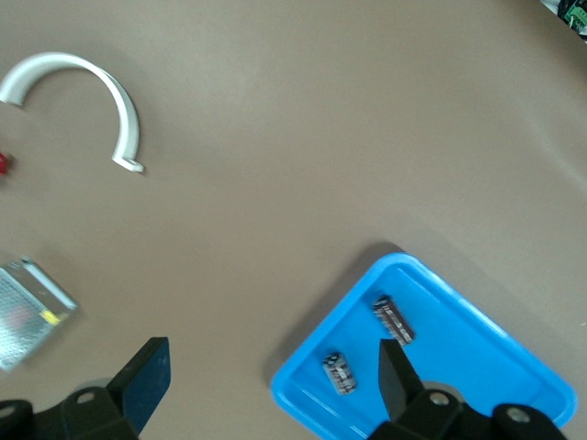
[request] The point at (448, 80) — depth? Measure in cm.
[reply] 42.4
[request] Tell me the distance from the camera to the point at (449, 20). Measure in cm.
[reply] 41.4
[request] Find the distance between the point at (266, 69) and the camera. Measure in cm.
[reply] 43.0
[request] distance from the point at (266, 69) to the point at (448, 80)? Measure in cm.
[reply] 21.9
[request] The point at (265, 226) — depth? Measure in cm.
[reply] 45.9
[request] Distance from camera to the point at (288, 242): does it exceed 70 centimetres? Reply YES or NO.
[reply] NO
